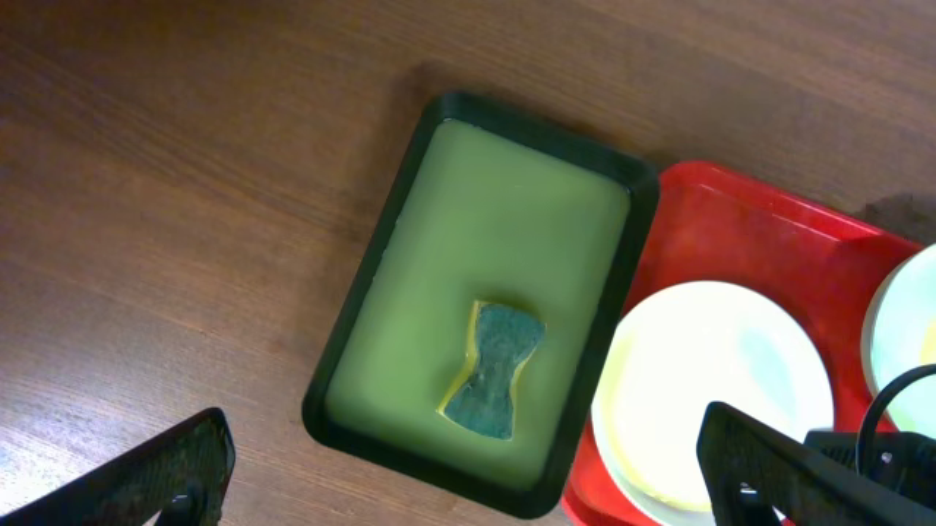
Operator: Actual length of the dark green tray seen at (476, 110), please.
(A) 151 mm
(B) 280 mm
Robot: (B)
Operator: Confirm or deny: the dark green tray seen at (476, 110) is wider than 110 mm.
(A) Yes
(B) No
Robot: (A)
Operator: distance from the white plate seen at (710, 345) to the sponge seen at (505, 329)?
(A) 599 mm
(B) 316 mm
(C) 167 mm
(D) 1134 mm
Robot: (C)
